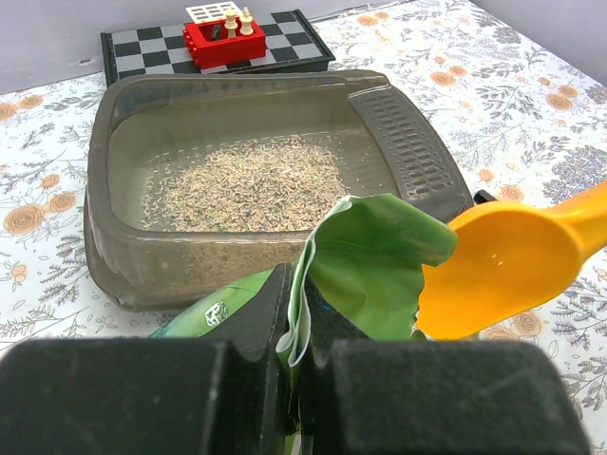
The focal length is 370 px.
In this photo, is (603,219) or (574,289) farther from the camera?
(574,289)

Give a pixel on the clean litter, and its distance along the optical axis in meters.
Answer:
(249, 180), 0.424 meters

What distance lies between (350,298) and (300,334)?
0.211 ft

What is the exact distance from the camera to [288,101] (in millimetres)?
457

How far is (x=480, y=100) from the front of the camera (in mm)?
575

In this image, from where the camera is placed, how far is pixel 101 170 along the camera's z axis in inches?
11.43

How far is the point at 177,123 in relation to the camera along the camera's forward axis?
1.439 ft

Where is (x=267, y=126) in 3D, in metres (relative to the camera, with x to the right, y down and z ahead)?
(-0.046, -0.128, 0.475)

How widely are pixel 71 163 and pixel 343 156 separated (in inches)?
13.13

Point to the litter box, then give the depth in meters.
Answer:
(237,86), 0.424 meters

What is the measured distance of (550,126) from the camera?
0.55 meters

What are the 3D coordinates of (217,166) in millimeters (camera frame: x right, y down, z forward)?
(-104, -73, 447)

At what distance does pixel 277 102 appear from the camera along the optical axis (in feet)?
1.49

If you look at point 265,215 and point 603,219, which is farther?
point 265,215

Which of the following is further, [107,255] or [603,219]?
[107,255]

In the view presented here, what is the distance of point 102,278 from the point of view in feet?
0.93

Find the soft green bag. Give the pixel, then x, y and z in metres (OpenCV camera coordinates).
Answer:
(375, 261), at (0.030, 0.014, 0.156)

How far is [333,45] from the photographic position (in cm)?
63.8

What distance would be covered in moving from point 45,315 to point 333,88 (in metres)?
0.39

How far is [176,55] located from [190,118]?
0.15 meters
